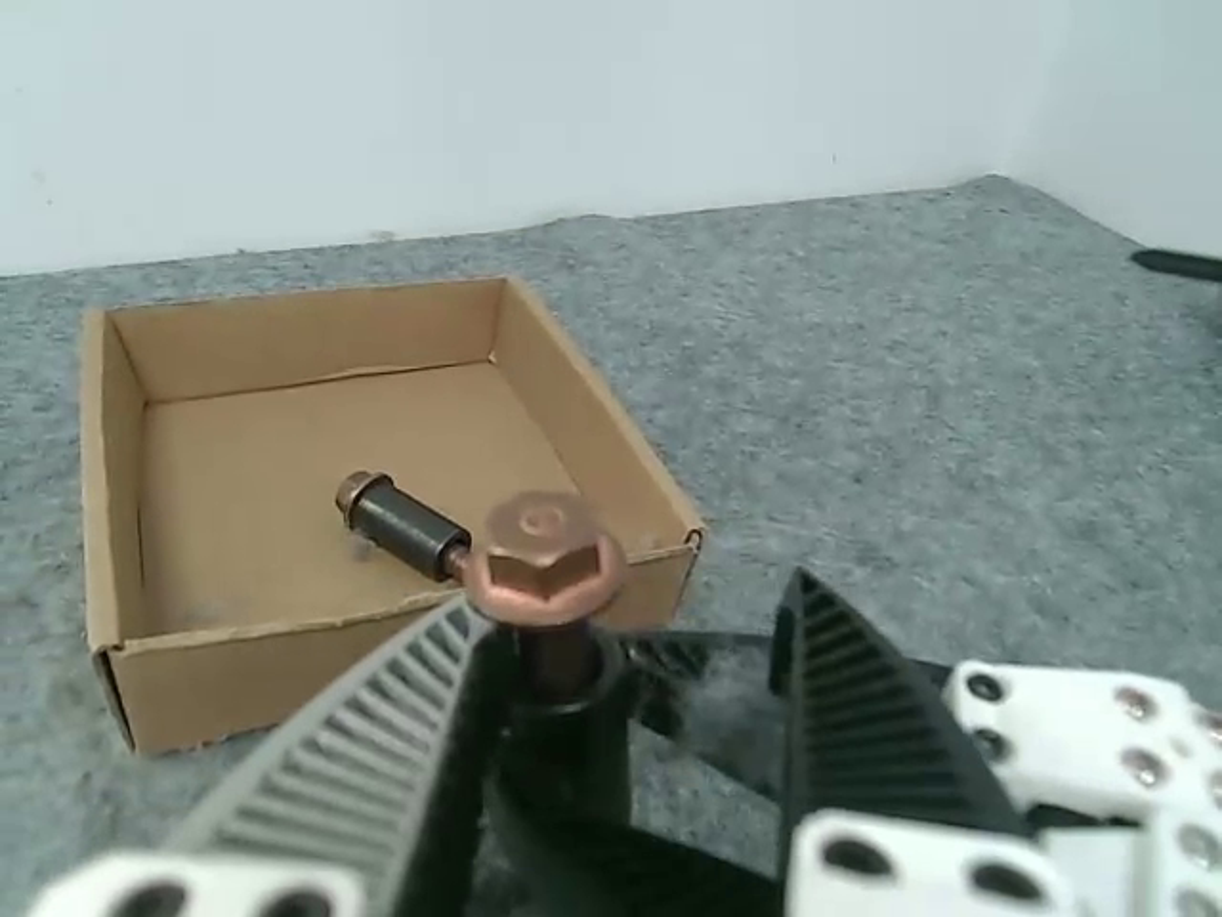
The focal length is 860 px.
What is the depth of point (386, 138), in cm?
48.6
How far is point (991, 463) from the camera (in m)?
0.38
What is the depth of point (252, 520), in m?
0.31
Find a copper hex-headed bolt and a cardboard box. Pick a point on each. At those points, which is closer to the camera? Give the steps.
Copper hex-headed bolt: at (548, 564), depth ≈ 11.1 cm
Cardboard box: at (231, 409), depth ≈ 35.1 cm
Depths: 11.1 < 35.1
Answer: copper hex-headed bolt
